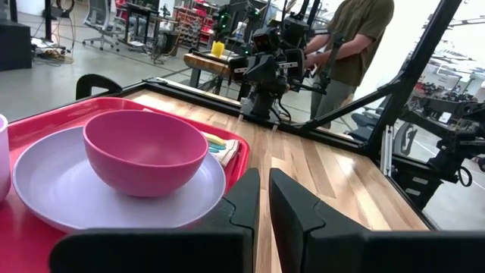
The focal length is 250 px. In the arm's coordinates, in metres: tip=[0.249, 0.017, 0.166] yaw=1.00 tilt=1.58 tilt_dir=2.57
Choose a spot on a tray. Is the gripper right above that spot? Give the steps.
Tray: at (29, 238)
Spot straight below the gripper: below the image
Offset right in the image: about -0.184 m
Offset up in the image: about 0.096 m
Image right, in the arm's axes = (cos(yaw), sin(yaw)) = (cos(1.00), sin(1.00)) = (0.540, 0.841)
Image up, in the arm's axes = (-sin(yaw), cos(yaw)) = (-0.841, 0.540)
Move = offset right * image right + offset up * image up = -0.184 * (0.540, 0.841) + 0.096 * (-0.841, 0.540) = (-0.180, -0.103) m
New position = tip + move = (0.249, 0.017) + (-0.180, -0.103) = (0.069, -0.086) m
Distance to move = sqrt((-0.180)^2 + (-0.103)^2) = 0.207 m
Lined up (within 0.02 m)? 0.207 >= 0.02, so no
